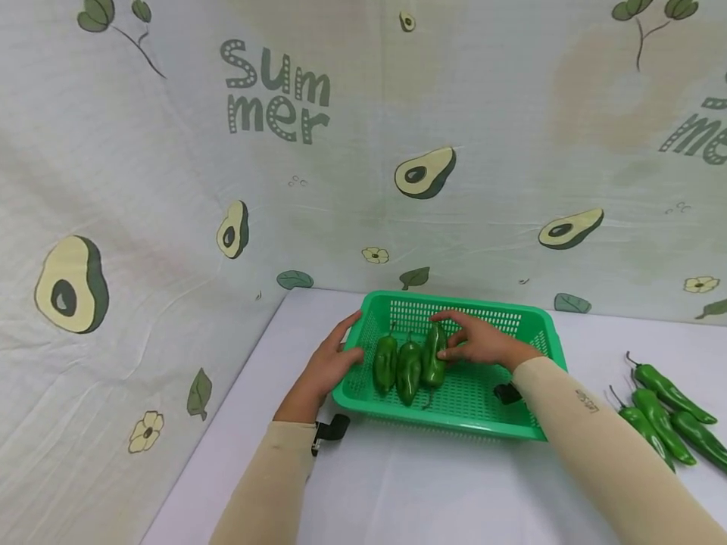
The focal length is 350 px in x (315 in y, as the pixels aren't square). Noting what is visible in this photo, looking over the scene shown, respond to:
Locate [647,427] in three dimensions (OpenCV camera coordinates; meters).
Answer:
(0.437, 0.266, 0.495)

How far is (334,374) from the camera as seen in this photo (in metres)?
0.51

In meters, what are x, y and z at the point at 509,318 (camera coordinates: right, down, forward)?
(0.285, 0.100, 0.654)

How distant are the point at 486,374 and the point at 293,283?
1.567 ft

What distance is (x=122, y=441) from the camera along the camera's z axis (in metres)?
0.42

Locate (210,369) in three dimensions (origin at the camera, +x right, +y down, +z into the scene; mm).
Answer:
(-247, 175, 588)

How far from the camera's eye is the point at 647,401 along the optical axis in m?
0.54

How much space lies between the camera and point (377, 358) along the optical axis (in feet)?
2.09

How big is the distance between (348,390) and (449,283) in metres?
0.34

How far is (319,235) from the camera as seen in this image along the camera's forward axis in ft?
2.34

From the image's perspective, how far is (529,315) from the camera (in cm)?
62.1

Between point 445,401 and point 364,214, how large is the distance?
0.39 meters

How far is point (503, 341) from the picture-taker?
0.51 meters

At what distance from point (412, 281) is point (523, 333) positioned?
25.5 centimetres

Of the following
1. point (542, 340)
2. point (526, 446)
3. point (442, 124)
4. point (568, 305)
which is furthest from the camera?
point (568, 305)

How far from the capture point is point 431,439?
0.55m

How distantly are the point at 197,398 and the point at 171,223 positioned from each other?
301 millimetres

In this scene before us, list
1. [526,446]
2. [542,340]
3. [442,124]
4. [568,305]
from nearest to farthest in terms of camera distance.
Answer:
[442,124], [526,446], [542,340], [568,305]

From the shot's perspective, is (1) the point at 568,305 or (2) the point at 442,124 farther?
(1) the point at 568,305

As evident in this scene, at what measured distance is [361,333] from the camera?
0.61 m

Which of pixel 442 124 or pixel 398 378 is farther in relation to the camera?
pixel 398 378

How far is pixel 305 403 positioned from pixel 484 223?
430mm

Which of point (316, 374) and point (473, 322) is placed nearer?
point (316, 374)
